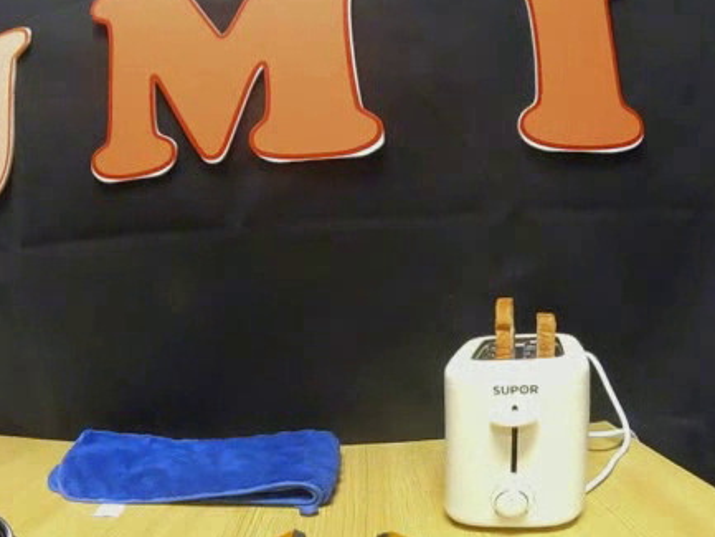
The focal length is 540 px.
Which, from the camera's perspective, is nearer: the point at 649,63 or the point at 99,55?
the point at 649,63

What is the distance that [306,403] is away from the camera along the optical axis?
61.4cm

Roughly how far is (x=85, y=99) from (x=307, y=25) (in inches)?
12.12

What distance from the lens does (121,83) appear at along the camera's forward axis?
584 mm

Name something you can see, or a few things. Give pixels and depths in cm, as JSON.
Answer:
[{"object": "folded blue towel", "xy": [198, 466], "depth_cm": 52.0}, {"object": "white toaster", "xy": [516, 425], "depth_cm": 36.5}]

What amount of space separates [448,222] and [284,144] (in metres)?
0.207

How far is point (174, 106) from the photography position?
1.913 ft

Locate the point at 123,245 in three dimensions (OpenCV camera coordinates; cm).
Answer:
(-29.0, -3.6, 60.8)

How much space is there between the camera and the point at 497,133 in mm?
553

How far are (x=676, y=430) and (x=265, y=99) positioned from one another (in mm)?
685

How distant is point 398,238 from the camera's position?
0.580 m

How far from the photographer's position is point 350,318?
59.6cm

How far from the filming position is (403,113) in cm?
56.1

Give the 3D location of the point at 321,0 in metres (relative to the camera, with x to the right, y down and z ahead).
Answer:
(-0.039, -0.362, 0.550)

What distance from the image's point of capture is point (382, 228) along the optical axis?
0.581 m

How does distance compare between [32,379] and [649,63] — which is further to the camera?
[32,379]

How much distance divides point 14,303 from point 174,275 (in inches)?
10.48

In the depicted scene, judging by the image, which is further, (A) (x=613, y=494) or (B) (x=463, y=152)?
(B) (x=463, y=152)
